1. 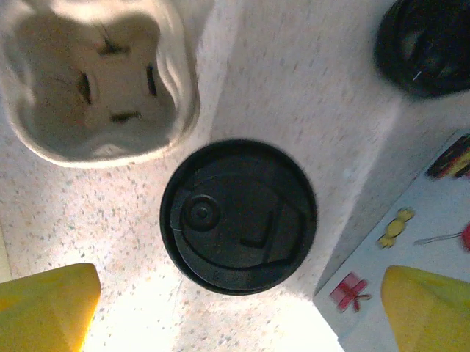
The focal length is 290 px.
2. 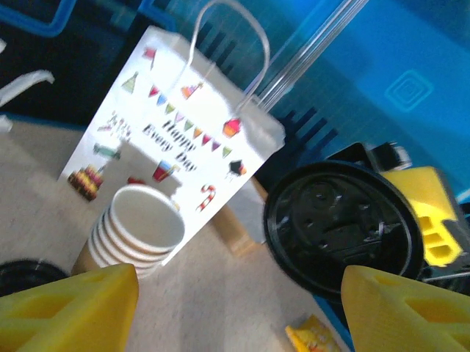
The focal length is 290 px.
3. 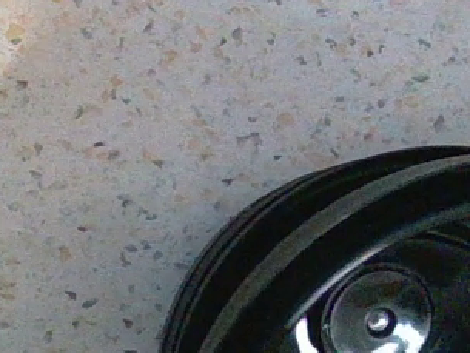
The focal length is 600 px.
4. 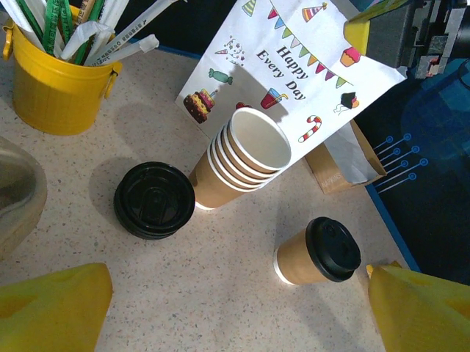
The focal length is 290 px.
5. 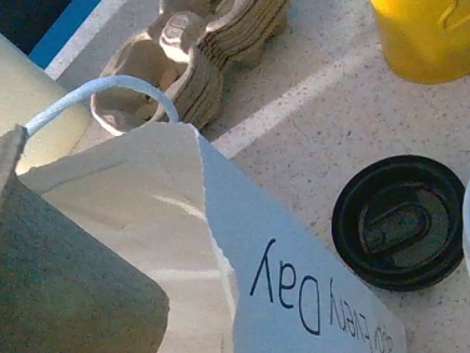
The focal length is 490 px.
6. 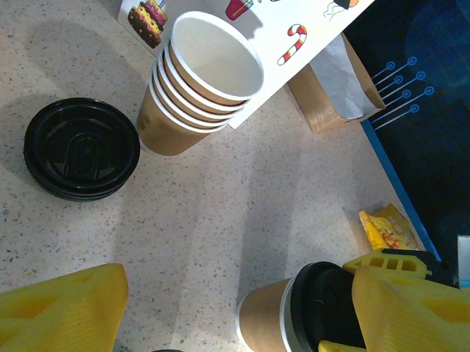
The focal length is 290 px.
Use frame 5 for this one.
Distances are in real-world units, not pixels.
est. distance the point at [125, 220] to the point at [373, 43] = 349 millimetres
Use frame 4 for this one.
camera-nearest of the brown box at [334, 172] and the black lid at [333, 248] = The black lid
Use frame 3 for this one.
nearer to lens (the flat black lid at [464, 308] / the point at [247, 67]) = The flat black lid at [464, 308]
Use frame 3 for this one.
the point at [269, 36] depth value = 145 millimetres
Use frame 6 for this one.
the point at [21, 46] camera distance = 290 millimetres
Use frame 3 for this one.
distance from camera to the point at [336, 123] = 146 millimetres
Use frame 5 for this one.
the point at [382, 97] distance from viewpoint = 416 millimetres
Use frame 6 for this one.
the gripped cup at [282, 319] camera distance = 230 millimetres
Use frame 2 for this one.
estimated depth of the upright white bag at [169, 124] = 367 millimetres
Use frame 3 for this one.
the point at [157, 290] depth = 133 millimetres
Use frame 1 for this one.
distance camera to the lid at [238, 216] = 150 millimetres
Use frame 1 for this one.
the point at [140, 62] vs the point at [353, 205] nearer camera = The point at [140, 62]
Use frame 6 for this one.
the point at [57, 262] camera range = 240 millimetres
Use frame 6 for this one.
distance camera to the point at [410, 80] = 609 millimetres
